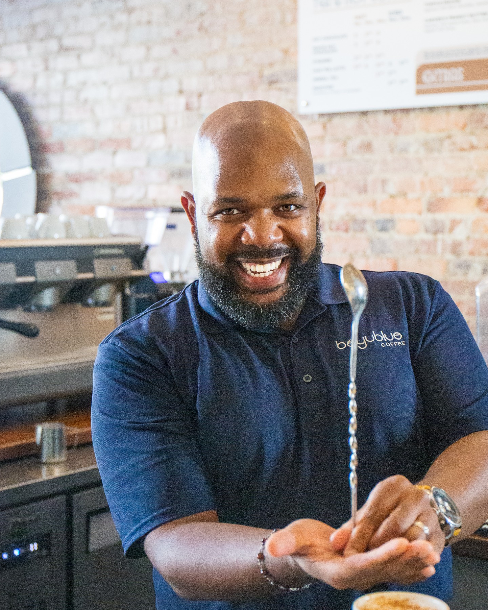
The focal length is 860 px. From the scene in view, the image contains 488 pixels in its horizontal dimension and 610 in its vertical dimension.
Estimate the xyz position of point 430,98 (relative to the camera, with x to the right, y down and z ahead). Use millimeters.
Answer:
(592, -655, 2741)

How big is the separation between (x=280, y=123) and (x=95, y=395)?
1.69 feet

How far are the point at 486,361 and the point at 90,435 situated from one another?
1.12 metres

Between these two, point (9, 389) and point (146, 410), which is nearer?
point (146, 410)

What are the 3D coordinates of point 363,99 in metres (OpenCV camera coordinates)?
(0.40, -0.68, 2.88)

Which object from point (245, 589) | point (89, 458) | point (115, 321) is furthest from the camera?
point (115, 321)

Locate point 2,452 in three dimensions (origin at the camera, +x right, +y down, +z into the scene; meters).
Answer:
(-0.62, 0.38, 2.22)

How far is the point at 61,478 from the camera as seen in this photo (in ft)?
6.99

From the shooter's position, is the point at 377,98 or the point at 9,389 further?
the point at 377,98

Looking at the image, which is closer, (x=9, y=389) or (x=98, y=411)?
(x=98, y=411)

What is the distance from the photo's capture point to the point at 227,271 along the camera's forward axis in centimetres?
138

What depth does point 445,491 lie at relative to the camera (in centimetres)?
114

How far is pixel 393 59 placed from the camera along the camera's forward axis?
280 cm

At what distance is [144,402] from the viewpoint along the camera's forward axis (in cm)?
128

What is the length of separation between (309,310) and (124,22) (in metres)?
2.46

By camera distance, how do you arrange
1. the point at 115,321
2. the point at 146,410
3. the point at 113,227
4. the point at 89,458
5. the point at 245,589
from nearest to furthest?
the point at 245,589 → the point at 146,410 → the point at 89,458 → the point at 115,321 → the point at 113,227

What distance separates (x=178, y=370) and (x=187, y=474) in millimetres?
183

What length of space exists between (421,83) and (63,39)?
1.68 m

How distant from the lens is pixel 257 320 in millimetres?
1373

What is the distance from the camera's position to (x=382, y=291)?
4.79 ft

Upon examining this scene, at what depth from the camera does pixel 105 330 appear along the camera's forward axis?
2.69 metres

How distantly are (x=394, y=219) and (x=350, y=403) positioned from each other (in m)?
1.78

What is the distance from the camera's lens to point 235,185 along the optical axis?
4.38 feet
